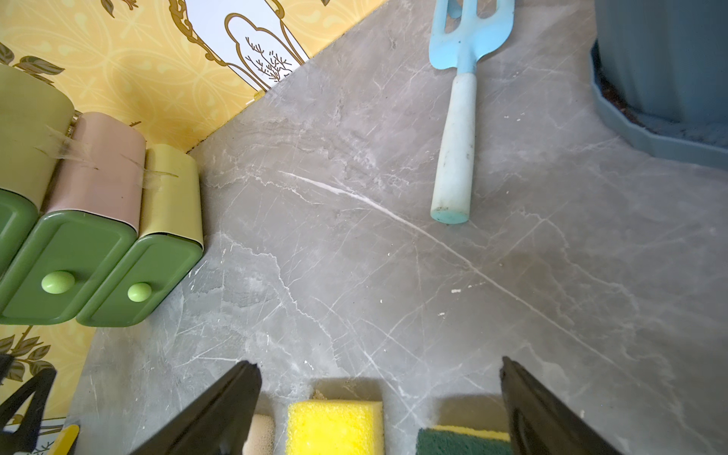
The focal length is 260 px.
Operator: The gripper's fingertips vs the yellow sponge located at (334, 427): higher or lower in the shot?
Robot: higher
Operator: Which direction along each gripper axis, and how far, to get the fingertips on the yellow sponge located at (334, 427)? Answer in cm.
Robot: left by 2.6 centimetres / down by 9.9 centimetres / forward by 3.5 centimetres
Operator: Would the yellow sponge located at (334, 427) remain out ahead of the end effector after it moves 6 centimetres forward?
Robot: no
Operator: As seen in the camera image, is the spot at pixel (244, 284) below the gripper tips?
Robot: no
